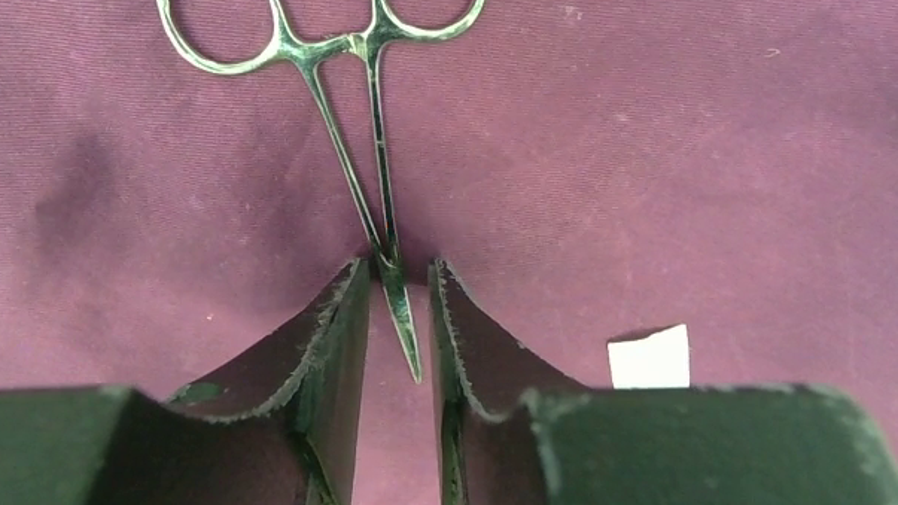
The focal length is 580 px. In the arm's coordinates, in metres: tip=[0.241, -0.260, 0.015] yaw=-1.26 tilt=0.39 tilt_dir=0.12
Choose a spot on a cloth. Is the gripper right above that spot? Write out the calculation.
Cloth: pixel (654, 142)
Going straight down, the gripper lands at: (398, 267)
Offset right in the image ≈ 0.062 m
Offset up in the image ≈ 0.034 m
Image right, in the arm's axes = (cos(yaw), sin(yaw)) = (cos(-1.26), sin(-1.26)) = (0.306, -0.952)
Image up, in the arm's axes = (-sin(yaw), cos(yaw)) = (0.952, 0.306)
Move = offset right * image right + offset up * image up = 0.062 * (0.306, -0.952) + 0.034 * (0.952, 0.306) = (0.051, -0.049) m
Goal = tip + move = (0.241, -0.260) + (0.051, -0.049) = (0.292, -0.309) m
Distance to move = sqrt(0.051^2 + (-0.049)^2) = 0.071 m
Lined up (within 0.02 m)? 0.071 >= 0.02, so no
